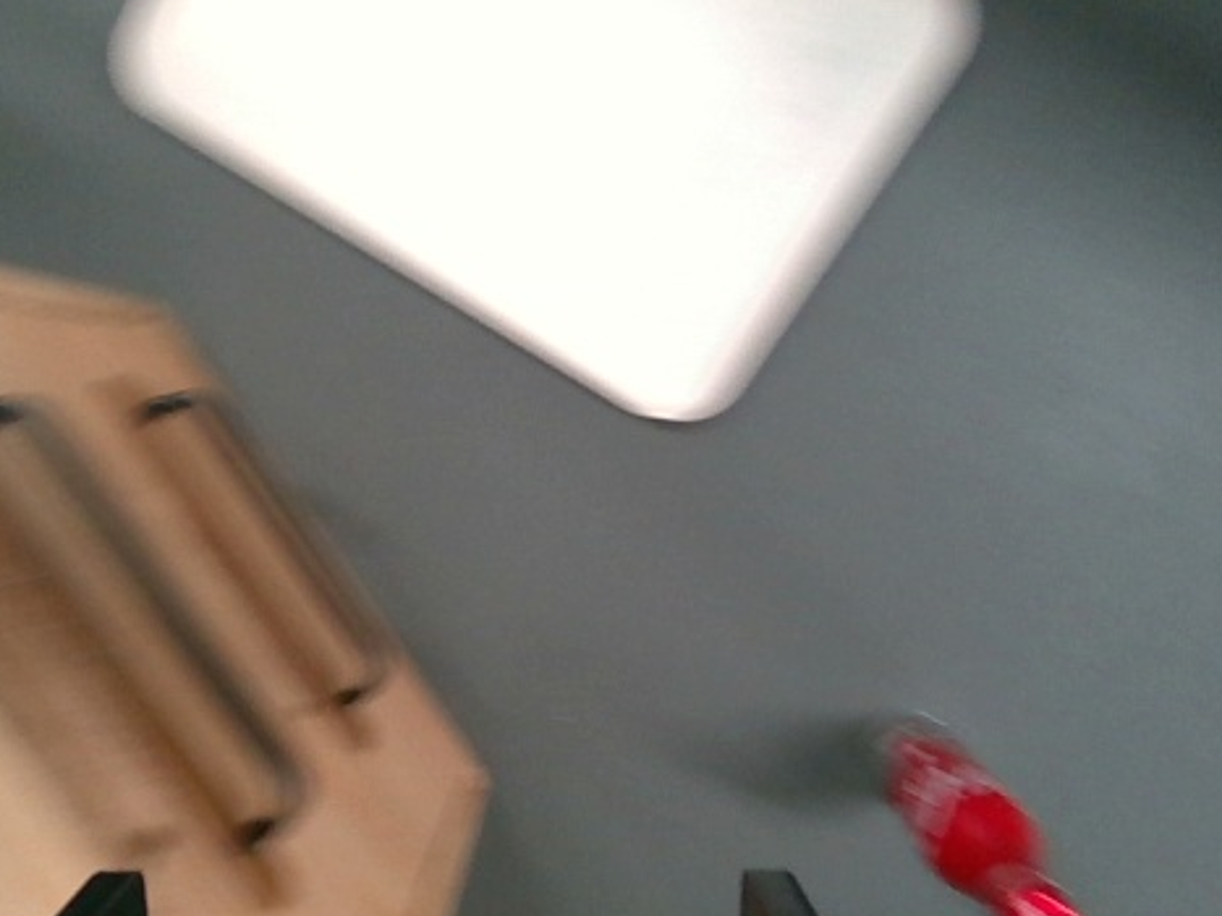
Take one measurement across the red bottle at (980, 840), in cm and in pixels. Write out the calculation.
Real size ≈ 4.9 cm
Edges: (943, 878), (1017, 804)
Size in the image = √((1017 − 943)² + (878 − 804)²) = 105 px
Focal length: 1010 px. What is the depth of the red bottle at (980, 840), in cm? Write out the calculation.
Distance from the camera = focal length × real size ÷ size in the image = 1010 × 4.9 ÷ 105 = 47.1 cm
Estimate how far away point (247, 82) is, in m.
0.56
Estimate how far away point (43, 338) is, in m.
0.44
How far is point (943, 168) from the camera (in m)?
0.53
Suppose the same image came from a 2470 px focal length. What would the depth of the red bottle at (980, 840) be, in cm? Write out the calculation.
Distance from the camera = focal length × real size ÷ size in the image = 2470 × 4.9 ÷ 105 = 115.3 cm
